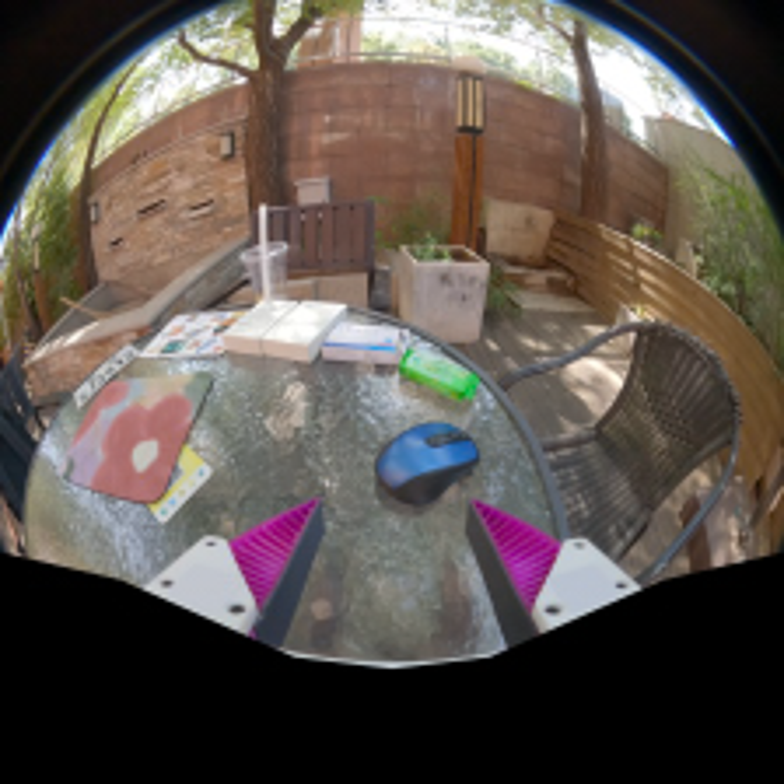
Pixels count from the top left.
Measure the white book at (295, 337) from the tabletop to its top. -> 27 mm.
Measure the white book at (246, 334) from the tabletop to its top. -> 28 mm.
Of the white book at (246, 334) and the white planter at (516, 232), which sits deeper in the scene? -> The white planter.
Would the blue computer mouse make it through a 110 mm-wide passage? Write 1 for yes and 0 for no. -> 1
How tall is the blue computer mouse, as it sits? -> 32 mm.
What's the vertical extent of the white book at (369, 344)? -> 19 mm.
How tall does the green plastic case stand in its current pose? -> 22 mm.
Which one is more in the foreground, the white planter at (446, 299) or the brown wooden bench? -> The brown wooden bench.
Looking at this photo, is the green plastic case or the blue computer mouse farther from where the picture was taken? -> The green plastic case.
